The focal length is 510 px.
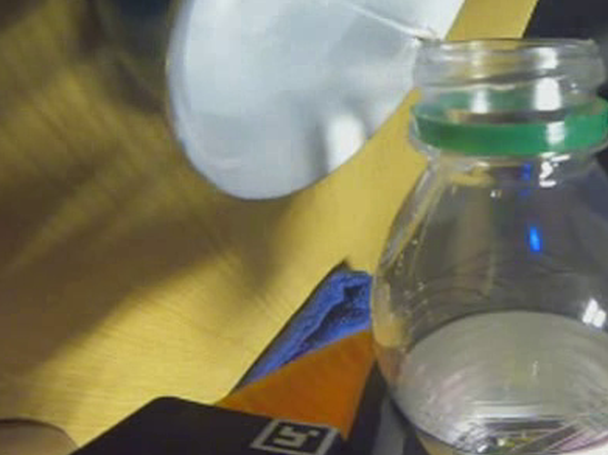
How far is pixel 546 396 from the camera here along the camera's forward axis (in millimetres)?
82

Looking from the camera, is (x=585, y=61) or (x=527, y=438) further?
(x=527, y=438)

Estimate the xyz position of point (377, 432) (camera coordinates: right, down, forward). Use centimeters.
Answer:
(1.0, 4.7, 9.2)

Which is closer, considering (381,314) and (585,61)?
(585,61)

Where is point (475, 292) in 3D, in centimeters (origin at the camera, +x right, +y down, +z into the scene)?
(2.9, 1.4, 8.3)

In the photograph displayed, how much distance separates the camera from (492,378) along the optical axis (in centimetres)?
8.5

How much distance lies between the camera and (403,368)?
3.85 inches

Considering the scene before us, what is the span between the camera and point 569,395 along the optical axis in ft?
0.26

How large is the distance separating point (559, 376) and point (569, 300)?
18 mm

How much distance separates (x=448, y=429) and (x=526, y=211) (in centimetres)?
5.7

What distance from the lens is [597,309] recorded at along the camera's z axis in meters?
0.07

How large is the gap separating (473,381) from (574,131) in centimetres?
5.7

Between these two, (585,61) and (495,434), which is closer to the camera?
(585,61)

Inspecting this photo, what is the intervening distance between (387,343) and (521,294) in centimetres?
3.3

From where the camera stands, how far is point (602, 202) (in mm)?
75

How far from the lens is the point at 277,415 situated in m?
0.10

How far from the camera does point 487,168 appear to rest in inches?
3.01

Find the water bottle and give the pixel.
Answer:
(515, 298)
